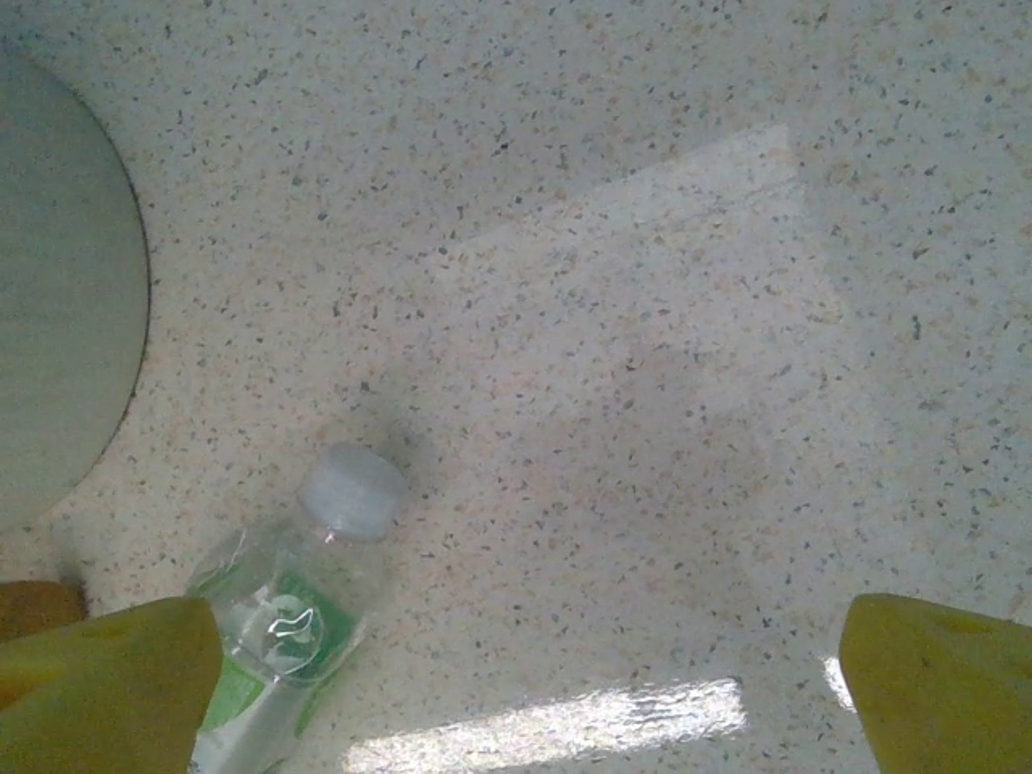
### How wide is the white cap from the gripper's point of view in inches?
Close to 1.2 in.

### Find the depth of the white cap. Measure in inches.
7.8 in, roughly.

